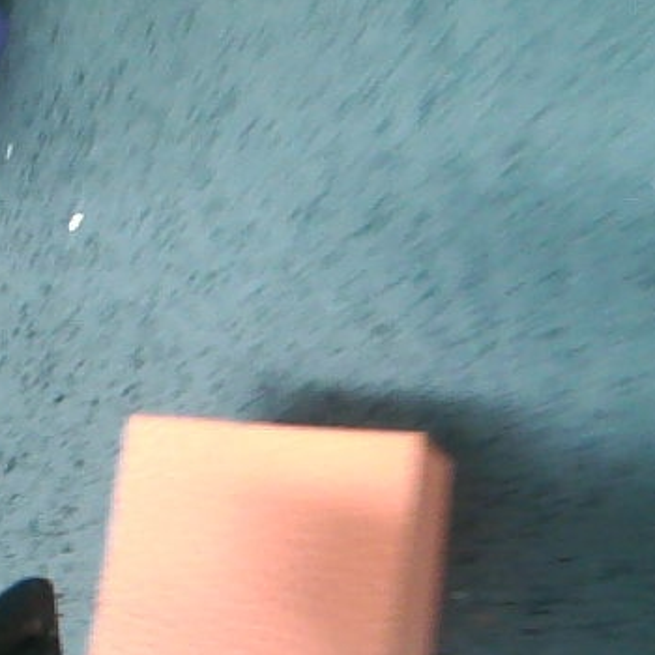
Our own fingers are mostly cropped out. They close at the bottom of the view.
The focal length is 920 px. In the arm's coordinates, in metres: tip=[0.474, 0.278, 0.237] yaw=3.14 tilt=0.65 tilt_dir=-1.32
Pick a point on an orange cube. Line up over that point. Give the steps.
Orange cube: at (266, 611)
Spot straight below the gripper: (471, 633)
Error right in the image ≈ -0.032 m
Error up in the image ≈ 0.005 m
Image right, in the arm's axes = (cos(yaw), sin(yaw)) = (cos(3.14), sin(3.14)) = (-1.000, 0.002)
Image up, in the arm's axes = (-sin(yaw), cos(yaw)) = (-0.002, -1.000)
Move = error right · image right + error up · image up = -0.032 · (-1.000, 0.002) + 0.005 · (-0.002, -1.000) = (0.032, -0.005) m
New position = tip + move = (0.474, 0.278) + (0.032, -0.005) = (0.506, 0.273) m
Distance to move = √(0.032² + (-0.005)²) = 0.032 m
Lined up already (within 0.02 m)? 0.032 ≥ 0.02, so no
